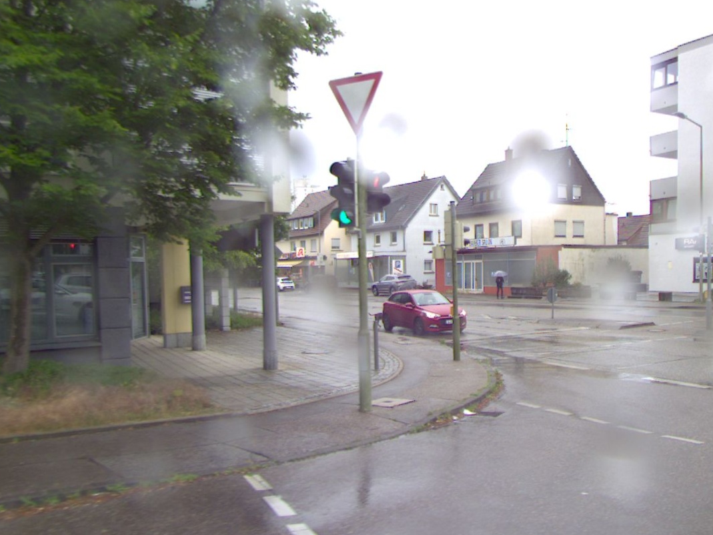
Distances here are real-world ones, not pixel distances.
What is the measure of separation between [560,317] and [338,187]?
1762cm

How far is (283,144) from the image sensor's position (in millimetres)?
10460

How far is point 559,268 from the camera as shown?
144 ft

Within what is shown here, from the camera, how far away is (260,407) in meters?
8.43

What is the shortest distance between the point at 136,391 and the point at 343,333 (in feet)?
42.3

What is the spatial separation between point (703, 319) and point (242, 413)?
16320 millimetres

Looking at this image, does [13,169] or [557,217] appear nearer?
[13,169]

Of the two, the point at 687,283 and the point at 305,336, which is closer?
the point at 305,336

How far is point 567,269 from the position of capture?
148 feet

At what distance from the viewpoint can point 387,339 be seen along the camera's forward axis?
61.7 feet

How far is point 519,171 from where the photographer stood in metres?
51.1

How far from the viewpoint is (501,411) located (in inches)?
353

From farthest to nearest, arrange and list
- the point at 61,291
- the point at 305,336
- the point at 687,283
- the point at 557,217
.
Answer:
1. the point at 557,217
2. the point at 687,283
3. the point at 305,336
4. the point at 61,291

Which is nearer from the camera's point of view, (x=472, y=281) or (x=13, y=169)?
(x=13, y=169)

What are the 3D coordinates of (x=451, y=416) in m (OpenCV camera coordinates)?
(1.30, 1.93, 8.70)

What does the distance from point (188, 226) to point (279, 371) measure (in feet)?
14.8

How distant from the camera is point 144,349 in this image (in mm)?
15680

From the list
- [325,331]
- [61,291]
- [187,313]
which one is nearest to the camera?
[61,291]

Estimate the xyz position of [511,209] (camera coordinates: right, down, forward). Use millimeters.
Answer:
(11774, -4277, 49048)

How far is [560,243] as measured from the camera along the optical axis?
1768 inches

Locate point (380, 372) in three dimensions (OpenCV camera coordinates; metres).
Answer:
(0.46, 1.85, 11.95)

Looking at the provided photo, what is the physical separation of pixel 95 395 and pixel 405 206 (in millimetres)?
57429

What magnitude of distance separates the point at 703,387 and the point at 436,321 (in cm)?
1216
